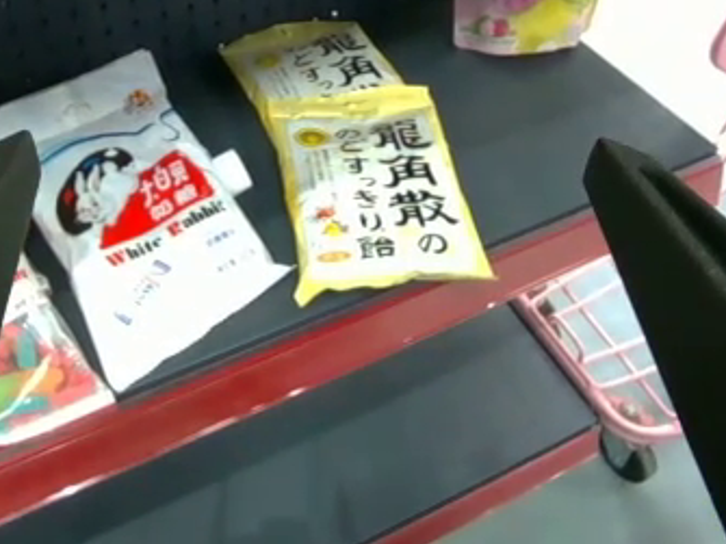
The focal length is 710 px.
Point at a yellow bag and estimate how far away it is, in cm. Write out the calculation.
Pixel: (373, 191)
Edges: (286, 202), (456, 178)
Size in the image = √((456 − 286)² + (202 − 178)²) = 172 px
True size ≈ 12.6 cm
Depth = focal length × true size ÷ size in the image = 710 × 12.6 ÷ 172 = 52.0 cm
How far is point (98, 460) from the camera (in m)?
0.43
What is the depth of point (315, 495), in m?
0.78
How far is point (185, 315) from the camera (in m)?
0.46
